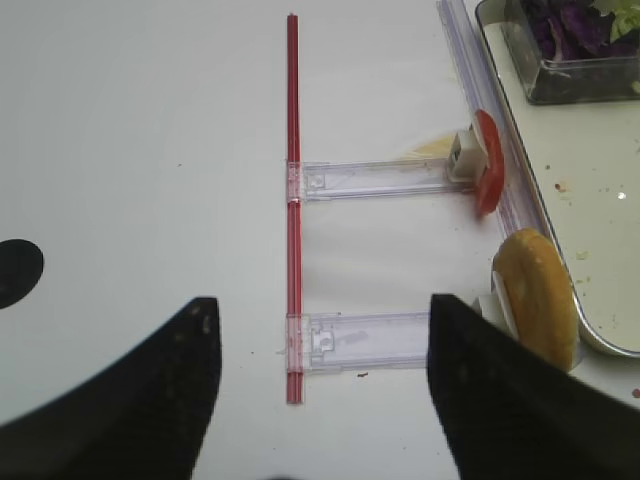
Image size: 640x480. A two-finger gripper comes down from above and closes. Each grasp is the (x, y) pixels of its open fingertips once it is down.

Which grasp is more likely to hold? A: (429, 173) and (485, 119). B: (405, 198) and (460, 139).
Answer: A

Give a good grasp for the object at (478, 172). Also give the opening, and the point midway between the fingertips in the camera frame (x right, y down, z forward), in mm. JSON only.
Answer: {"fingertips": [[453, 184], [503, 139]], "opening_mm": 63, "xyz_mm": [124, -44, 387]}

